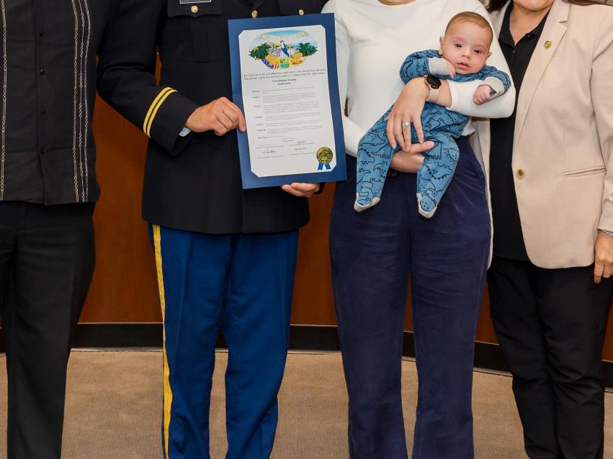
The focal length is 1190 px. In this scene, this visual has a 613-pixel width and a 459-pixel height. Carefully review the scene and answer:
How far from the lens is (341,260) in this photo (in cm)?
300

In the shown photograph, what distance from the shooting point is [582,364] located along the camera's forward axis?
10.5ft

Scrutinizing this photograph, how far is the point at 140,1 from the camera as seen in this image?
2.92 m

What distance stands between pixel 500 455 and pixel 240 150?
162cm

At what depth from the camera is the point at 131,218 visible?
15.8ft

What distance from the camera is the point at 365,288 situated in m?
2.98

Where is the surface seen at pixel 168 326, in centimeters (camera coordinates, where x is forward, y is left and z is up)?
(306, 35, -25)

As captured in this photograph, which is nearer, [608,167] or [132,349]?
[608,167]

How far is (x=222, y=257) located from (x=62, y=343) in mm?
472

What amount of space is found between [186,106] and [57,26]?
38cm

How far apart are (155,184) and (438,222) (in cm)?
71

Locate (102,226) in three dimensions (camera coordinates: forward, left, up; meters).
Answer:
(4.84, 0.83, 0.01)

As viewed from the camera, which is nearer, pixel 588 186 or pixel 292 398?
pixel 588 186

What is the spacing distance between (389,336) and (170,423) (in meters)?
0.60

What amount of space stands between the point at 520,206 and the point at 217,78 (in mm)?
851

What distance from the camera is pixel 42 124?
9.40ft

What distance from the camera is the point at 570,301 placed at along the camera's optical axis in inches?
125

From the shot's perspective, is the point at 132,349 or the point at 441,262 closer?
the point at 441,262

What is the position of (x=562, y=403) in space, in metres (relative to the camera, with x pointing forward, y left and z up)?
(3.26, -0.68, -0.46)

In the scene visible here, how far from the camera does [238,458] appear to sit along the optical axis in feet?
10.3

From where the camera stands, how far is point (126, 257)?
4.91 metres
